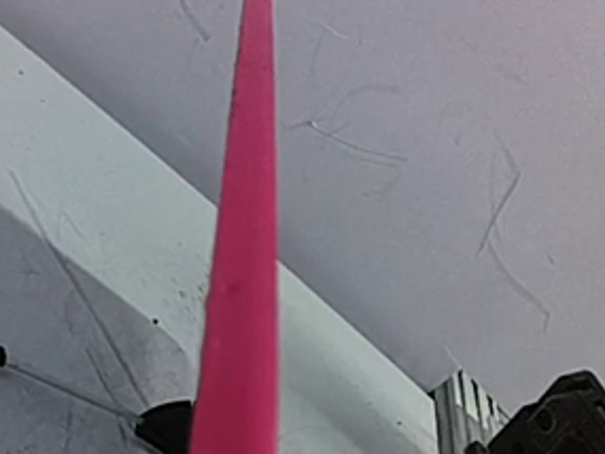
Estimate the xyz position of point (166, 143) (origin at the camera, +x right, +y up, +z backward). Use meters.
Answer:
(-0.126, 0.079, -0.664)

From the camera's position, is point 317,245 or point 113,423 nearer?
point 113,423

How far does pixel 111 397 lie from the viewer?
395mm

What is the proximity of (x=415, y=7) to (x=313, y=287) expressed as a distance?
286 millimetres

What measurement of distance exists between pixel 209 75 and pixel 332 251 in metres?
0.204

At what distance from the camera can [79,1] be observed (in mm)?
628

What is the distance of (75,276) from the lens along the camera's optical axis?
0.446 meters

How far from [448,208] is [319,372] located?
207 mm

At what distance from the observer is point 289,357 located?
57.6 centimetres

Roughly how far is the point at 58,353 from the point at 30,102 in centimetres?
25.1

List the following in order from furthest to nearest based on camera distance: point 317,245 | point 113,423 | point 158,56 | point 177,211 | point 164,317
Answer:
point 317,245, point 158,56, point 177,211, point 164,317, point 113,423

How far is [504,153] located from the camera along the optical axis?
0.660 metres

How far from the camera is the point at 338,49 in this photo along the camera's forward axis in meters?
0.636

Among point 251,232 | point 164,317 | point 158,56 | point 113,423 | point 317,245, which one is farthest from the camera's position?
point 317,245

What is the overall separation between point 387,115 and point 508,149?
11.8 cm

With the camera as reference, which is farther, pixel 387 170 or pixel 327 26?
pixel 387 170

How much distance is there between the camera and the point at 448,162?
66.7 cm

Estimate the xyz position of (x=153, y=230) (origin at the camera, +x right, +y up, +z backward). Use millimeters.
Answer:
(-116, -2, -557)

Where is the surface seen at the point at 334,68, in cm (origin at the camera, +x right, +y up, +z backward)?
(3.0, 14.2, -64.2)

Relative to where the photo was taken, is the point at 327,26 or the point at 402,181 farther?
the point at 402,181

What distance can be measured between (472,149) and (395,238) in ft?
0.373

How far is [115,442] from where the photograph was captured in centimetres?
37.3

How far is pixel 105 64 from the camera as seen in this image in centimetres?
64.7
